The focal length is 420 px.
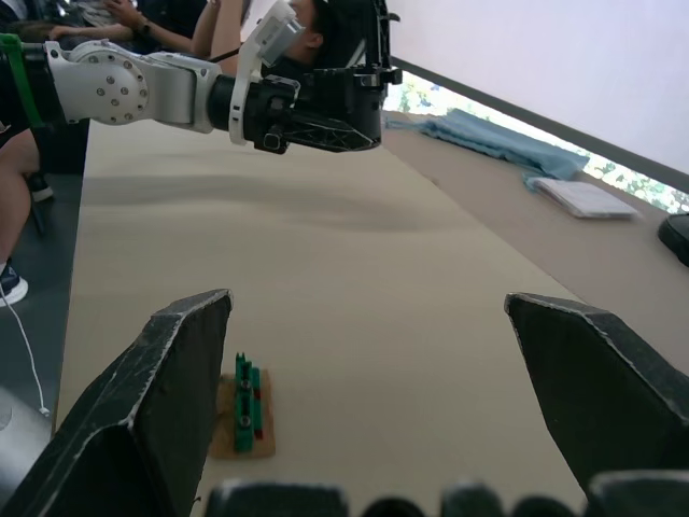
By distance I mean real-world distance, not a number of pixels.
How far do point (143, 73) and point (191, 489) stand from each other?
365 millimetres

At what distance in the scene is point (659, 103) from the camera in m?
0.79

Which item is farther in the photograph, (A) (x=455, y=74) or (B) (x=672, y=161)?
(A) (x=455, y=74)

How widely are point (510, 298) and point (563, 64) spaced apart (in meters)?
1.04

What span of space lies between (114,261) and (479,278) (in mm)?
289

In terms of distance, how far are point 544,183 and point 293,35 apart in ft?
1.38

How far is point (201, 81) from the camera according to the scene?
360 mm

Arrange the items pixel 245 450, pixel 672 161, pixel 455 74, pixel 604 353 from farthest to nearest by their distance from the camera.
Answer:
1. pixel 455 74
2. pixel 672 161
3. pixel 245 450
4. pixel 604 353

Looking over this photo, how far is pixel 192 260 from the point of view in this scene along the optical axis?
0.32 m

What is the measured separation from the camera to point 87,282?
274 millimetres

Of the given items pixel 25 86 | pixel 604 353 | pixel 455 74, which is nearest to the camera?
pixel 604 353

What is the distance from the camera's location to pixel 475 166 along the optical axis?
0.66 m

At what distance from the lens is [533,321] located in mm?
92

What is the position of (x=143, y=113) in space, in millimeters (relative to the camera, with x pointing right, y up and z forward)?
(-178, 126, 364)

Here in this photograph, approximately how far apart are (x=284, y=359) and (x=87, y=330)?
0.375ft

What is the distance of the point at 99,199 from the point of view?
36.0 centimetres

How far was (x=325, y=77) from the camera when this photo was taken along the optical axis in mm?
346

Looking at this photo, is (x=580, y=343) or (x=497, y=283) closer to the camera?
(x=580, y=343)

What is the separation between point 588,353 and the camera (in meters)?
0.07

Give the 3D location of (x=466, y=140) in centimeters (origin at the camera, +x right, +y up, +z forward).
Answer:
(20.8, 20.7, 74.1)

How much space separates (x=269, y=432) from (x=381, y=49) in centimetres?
30.1

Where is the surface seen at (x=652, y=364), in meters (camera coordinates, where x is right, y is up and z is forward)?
(0.047, -0.016, 0.065)

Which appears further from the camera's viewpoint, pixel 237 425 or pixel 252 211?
pixel 252 211
